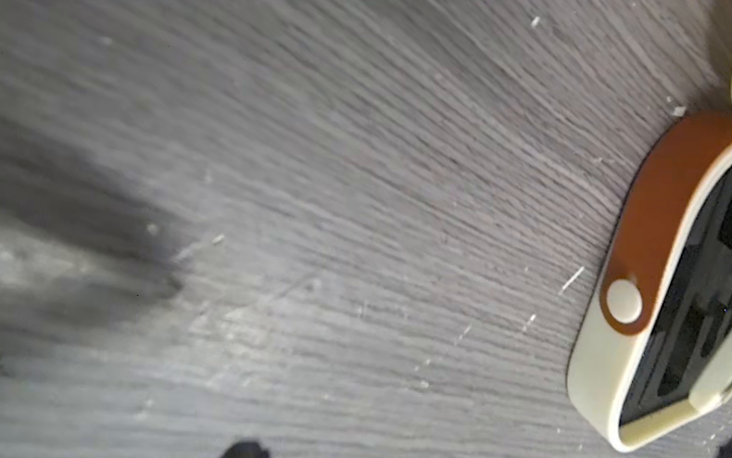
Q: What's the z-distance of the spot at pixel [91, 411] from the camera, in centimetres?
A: 11.8 centimetres.
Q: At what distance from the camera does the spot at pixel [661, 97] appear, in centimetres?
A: 16.3 centimetres.
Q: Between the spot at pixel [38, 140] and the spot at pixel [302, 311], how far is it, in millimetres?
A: 57 millimetres.
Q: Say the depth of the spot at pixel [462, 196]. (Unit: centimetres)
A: 13.9 centimetres.
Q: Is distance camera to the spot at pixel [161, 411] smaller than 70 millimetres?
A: No.
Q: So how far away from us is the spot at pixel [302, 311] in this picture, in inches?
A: 5.2 inches.
